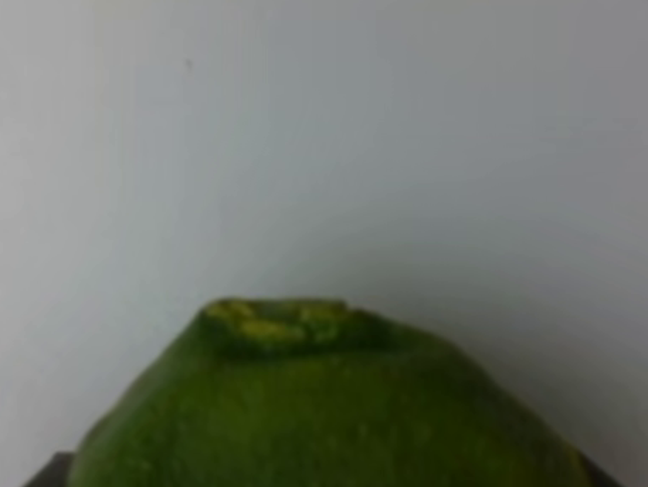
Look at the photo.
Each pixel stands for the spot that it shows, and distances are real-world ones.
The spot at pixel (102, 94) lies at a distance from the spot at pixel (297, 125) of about 1.2 inches.
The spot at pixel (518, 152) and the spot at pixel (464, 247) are 0.7 inches apart.
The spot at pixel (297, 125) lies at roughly 5.4 inches from the camera.
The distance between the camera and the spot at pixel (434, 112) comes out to 5.4 inches.
